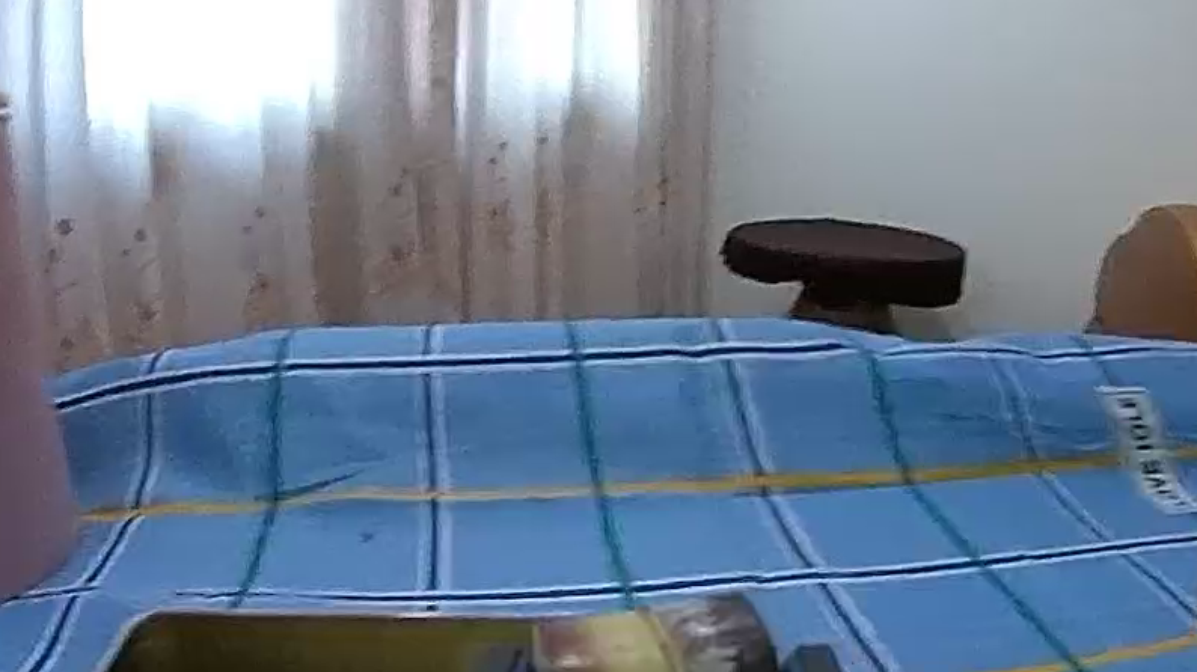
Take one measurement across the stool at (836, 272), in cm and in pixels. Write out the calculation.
True size ≈ 59.5 cm
Endpoints: (720, 256), (963, 290)
Apparent size = √((963 - 720)² + (290 - 256)²) = 245 px
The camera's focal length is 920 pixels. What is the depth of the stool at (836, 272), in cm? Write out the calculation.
Depth = focal length · true size / apparent size = 920 · 59.5 / 245 = 223.4 cm
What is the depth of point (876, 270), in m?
2.084
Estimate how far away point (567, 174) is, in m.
2.058
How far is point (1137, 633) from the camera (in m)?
0.334
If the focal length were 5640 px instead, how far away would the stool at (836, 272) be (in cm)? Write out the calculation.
Depth = focal length · true size / apparent size = 5640 · 59.5 / 245 = 1369.7 cm
